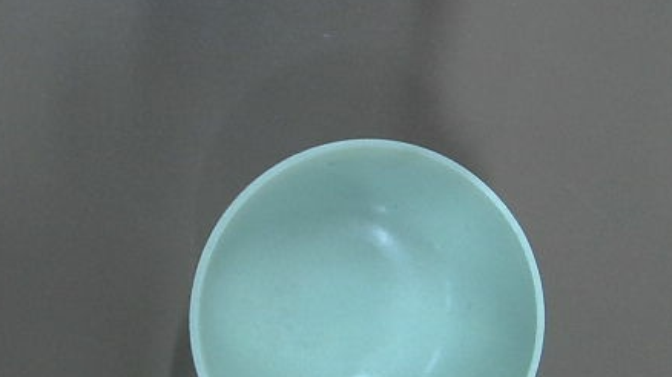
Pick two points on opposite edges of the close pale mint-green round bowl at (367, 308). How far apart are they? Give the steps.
Physical span ≈ 13.4 cm
Opposite edges: (191, 319), (543, 319)
Apparent span = 543 - 191 = 352 px
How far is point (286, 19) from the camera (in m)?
0.325
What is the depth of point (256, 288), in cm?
31.3
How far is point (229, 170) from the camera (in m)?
0.321
